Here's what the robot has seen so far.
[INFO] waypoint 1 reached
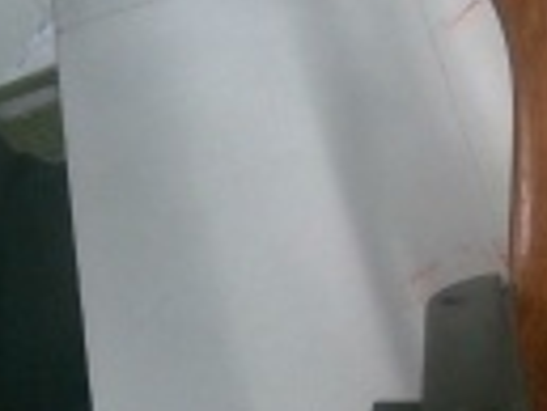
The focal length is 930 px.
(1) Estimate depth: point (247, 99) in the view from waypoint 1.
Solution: 26.9 cm.
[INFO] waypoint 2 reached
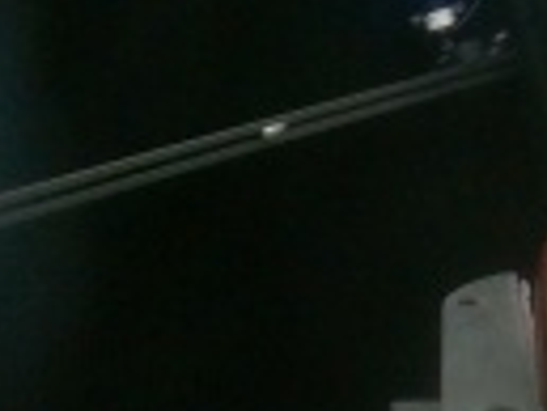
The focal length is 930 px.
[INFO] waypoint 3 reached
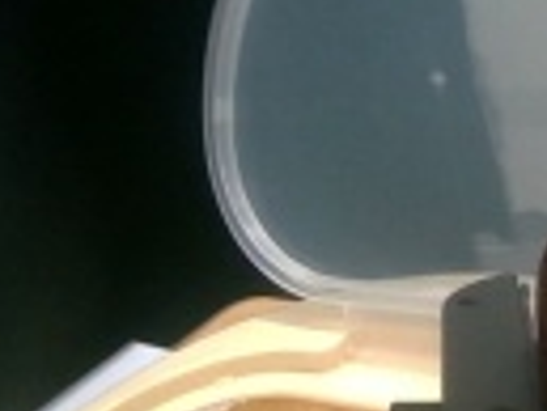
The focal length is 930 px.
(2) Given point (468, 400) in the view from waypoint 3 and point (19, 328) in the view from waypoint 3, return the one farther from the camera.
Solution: Point (19, 328) in the view from waypoint 3.
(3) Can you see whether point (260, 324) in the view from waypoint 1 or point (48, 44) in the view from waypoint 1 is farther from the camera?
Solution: Point (48, 44) in the view from waypoint 1.
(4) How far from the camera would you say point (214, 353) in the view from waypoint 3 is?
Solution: 27.7 cm.
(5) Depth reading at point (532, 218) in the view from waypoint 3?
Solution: 21.4 cm.
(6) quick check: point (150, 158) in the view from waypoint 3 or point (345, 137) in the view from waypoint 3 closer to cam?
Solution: Point (345, 137) in the view from waypoint 3.
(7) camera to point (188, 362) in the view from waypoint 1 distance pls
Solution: 23.6 cm.
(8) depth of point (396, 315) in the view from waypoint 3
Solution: 24.5 cm.
